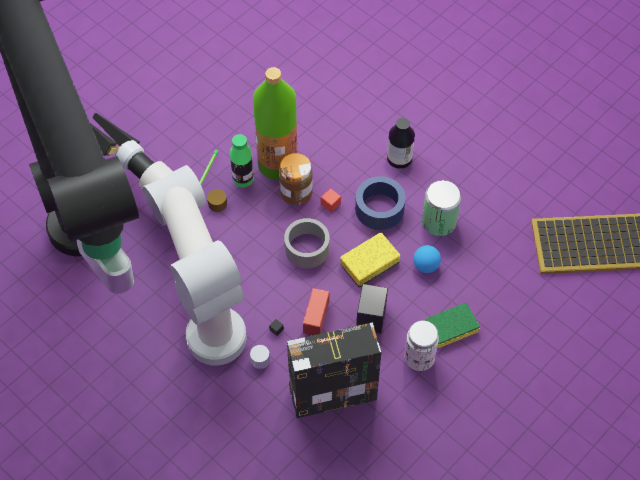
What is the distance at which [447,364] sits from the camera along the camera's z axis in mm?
2436

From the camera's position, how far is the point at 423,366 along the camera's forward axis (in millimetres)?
2406

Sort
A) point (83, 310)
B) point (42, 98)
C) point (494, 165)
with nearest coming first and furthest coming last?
point (42, 98) → point (83, 310) → point (494, 165)

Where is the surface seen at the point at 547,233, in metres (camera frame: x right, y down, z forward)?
(0.478, -0.014, 2.578)

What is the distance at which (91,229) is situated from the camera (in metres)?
1.900

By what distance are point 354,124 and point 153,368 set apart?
0.726 meters

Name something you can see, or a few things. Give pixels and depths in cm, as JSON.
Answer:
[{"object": "ball", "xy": [427, 259], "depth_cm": 250.1}]

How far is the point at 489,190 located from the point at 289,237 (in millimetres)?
453

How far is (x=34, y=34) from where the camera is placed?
1.899 m

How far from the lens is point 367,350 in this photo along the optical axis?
7.270 ft

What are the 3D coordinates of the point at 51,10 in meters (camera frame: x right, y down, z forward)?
(-0.639, -0.546, 2.918)

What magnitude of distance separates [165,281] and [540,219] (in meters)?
0.799

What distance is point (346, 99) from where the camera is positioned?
9.121 ft

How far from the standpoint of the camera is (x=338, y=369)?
87.86 inches

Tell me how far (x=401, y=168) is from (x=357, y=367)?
59.5 centimetres

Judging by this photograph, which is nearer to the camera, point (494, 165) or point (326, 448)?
point (326, 448)

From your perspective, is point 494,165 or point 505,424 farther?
point 494,165

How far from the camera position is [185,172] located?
2500 mm
